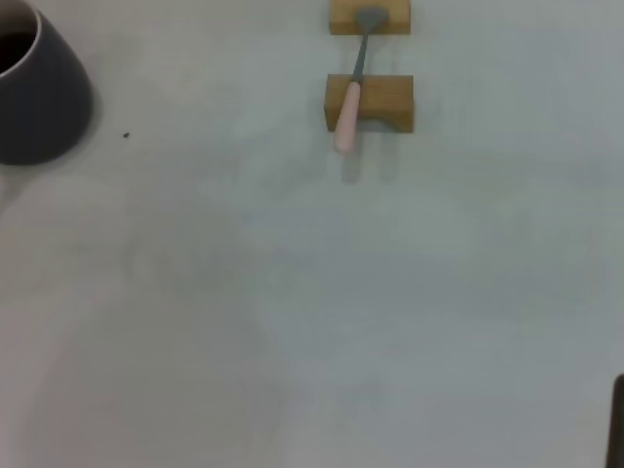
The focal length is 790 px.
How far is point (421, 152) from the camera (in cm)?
55.3
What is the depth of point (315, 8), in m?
0.616
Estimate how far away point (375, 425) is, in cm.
46.2
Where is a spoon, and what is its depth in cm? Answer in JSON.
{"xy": [355, 90], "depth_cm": 54.2}
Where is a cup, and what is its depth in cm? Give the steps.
Position in the image: (33, 90)
Opposite edges: (43, 14), (43, 163)
Span in the image = 163 - 14 = 149 px
True span ≈ 10.2 cm
Distance from the camera = focal length × true span / span in the image = 790 × 10.2 / 149 = 54.1 cm
